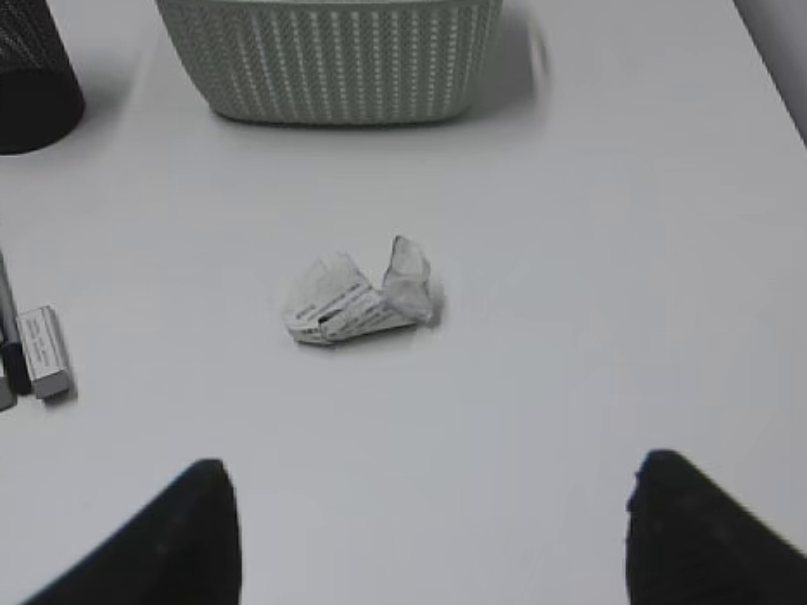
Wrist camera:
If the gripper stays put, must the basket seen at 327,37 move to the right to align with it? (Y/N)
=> Y
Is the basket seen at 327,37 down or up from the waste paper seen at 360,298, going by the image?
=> Up
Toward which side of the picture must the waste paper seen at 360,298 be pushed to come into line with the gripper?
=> Right
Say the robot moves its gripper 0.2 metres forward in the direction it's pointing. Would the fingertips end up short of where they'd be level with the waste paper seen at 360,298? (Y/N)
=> Y
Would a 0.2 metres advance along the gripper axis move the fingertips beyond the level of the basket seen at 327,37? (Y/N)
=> N
